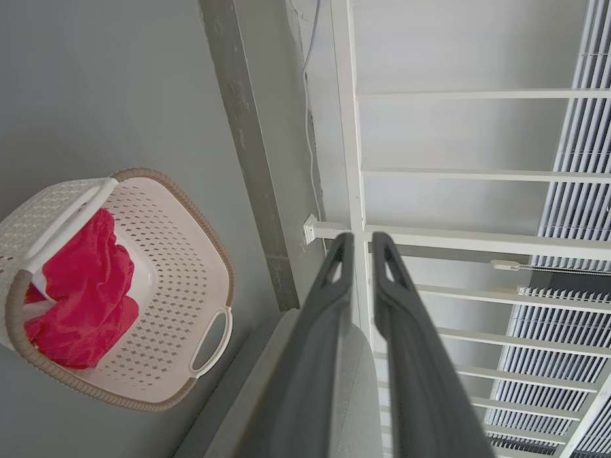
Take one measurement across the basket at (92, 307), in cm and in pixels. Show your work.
Actual span ≈ 23.1 cm
Endpoints: (37, 368), (191, 202)
Span in pixels = √((191 - 37)² + (368 - 202)²) = 226 px
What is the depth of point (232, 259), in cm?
76.1
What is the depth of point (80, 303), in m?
0.319
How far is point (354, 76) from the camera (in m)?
0.737
